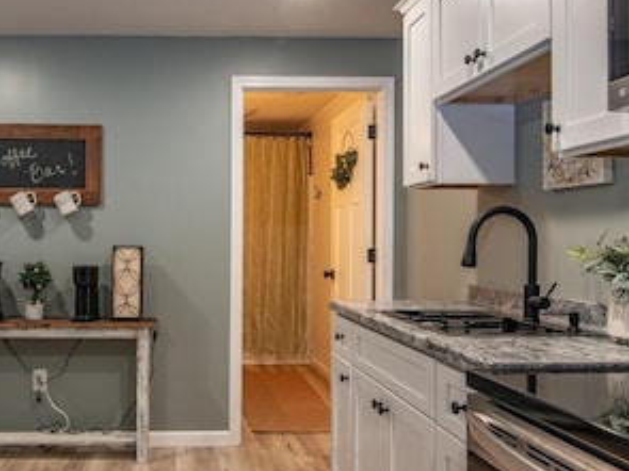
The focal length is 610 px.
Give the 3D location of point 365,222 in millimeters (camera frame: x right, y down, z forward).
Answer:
(281, -79, 3981)

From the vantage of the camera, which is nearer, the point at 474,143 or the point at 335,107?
the point at 474,143

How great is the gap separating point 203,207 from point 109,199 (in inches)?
21.4

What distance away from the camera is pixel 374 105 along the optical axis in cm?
384

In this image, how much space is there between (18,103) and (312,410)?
2.78 m

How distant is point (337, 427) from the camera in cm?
269

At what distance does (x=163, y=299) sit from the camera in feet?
11.3

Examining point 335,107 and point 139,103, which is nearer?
point 139,103

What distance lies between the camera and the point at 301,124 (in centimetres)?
593

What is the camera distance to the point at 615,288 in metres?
1.76

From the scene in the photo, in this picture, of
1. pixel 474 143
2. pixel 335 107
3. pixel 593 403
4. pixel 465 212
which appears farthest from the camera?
pixel 335 107

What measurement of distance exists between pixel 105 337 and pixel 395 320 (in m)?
1.74

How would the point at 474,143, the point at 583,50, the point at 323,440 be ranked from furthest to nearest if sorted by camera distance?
the point at 323,440
the point at 474,143
the point at 583,50

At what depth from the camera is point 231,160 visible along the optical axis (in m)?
3.53

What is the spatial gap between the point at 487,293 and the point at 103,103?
88.2 inches

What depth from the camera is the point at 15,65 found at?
327 centimetres

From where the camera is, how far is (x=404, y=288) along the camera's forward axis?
369cm

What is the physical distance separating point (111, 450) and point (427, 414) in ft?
7.06

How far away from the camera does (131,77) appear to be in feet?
11.2

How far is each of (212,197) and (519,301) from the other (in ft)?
5.65

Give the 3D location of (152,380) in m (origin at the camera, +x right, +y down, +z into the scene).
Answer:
(-0.94, 0.84, 3.41)

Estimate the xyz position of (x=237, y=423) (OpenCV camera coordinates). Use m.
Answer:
(-0.46, 1.08, 3.52)

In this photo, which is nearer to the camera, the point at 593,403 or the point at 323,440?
the point at 593,403
